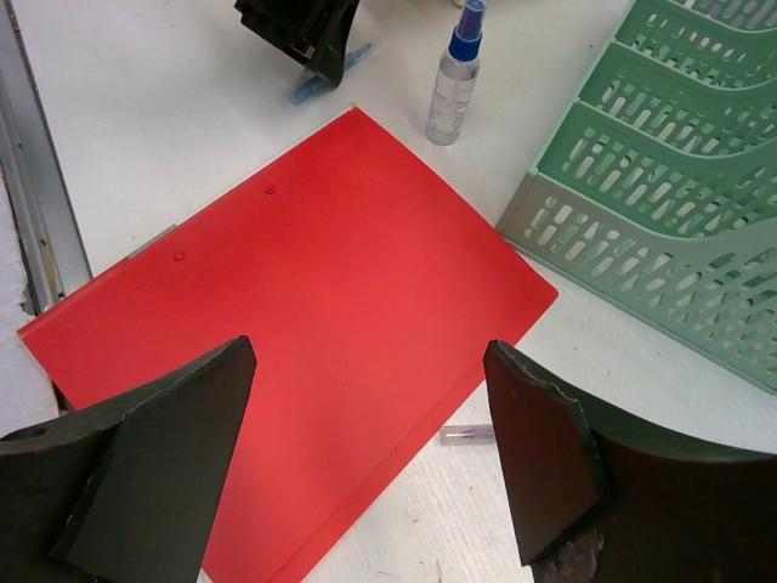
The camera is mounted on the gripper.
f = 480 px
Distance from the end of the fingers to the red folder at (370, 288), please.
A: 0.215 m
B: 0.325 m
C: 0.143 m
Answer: A
